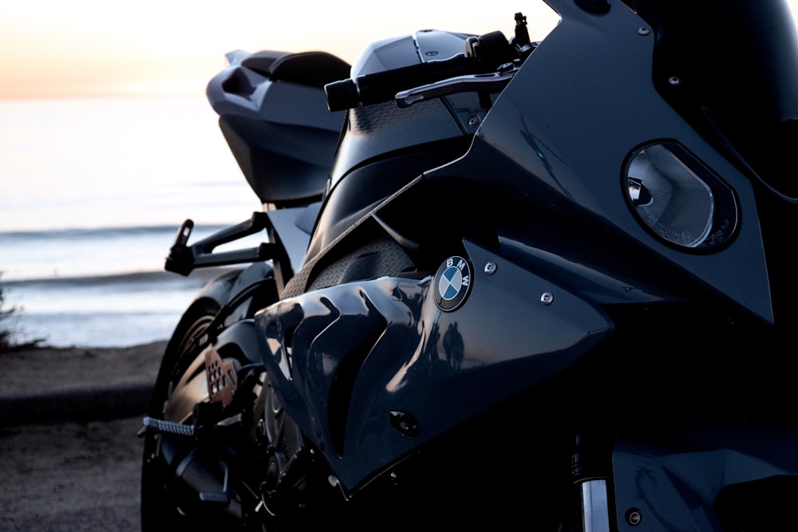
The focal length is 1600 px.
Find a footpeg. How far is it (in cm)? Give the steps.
Pixel: (165, 428)
Edges: (139, 429), (196, 431)
Apparent size = √((196 − 139)² + (431 − 429)²) = 57 px
Actual size ≈ 9.5 cm
Depth = focal length × actual size ÷ apparent size = 1600 × 9.5 ÷ 57 = 266.7 cm
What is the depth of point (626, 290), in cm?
157.4
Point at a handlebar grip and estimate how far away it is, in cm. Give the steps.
Pixel: (393, 81)
Edges: (327, 99), (474, 62)
Apparent size = √((474 − 327)² + (99 − 62)²) = 152 px
Actual size ≈ 17.6 cm
Depth = focal length × actual size ÷ apparent size = 1600 × 17.6 ÷ 152 = 185.3 cm
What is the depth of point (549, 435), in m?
1.691
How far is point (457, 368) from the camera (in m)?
1.664
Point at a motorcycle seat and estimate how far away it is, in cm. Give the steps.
Pixel: (299, 67)
Edges: (242, 62), (349, 71)
Apparent size = √((349 − 242)² + (71 − 62)²) = 107 px
Actual size ≈ 19.4 cm
Depth = focal length × actual size ÷ apparent size = 1600 × 19.4 ÷ 107 = 290.1 cm
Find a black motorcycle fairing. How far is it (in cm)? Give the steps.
Pixel: (416, 357)
Edges: (274, 388), (600, 312)
Apparent size = √((600 − 274)² + (388 − 312)²) = 335 px
Actual size ≈ 36.6 cm
Depth = focal length × actual size ÷ apparent size = 1600 × 36.6 ÷ 335 = 174.8 cm
